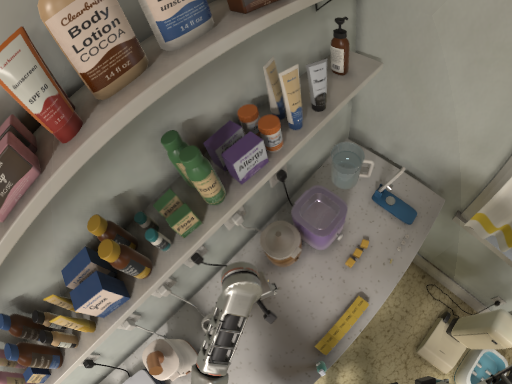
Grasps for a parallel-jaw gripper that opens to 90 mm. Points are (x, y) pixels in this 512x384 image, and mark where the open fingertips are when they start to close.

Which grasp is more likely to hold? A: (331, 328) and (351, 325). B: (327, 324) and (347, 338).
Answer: B

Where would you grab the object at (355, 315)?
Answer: [[334, 319], [350, 331]]

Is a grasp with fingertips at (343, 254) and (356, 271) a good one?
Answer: Yes

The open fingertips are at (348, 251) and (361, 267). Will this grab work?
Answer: No

